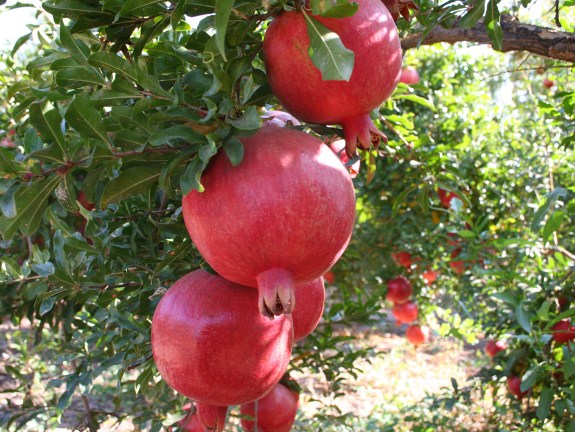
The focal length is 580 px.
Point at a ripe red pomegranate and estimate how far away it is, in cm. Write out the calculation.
Pixel: (273, 215)
Endpoints: (233, 281), (317, 138)
Apparent size = √((317 - 233)² + (281 - 138)²) = 166 px
True size ≈ 9.3 cm
Distance from the camera = focal length × true size / apparent size = 580 × 9.3 / 166 = 32.5 cm
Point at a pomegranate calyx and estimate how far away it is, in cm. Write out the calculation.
Pixel: (275, 292)
Endpoints: (273, 318), (275, 269)
Apparent size = √((275 - 273)² + (318 - 269)²) = 49 px
True size ≈ 2.8 cm
Distance from the camera = focal length × true size / apparent size = 580 × 2.8 / 49 = 33.1 cm
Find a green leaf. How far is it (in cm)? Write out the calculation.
Pixel: (328, 52)
Endpoints: (302, 11), (347, 80)
Apparent size = √((347 - 302)² + (80 - 11)²) = 82 px
True size ≈ 4.5 cm
Distance from the camera = focal length × true size / apparent size = 580 × 4.5 / 82 = 31.8 cm
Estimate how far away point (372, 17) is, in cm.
34.4
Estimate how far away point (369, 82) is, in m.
0.343
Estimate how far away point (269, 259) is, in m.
0.326
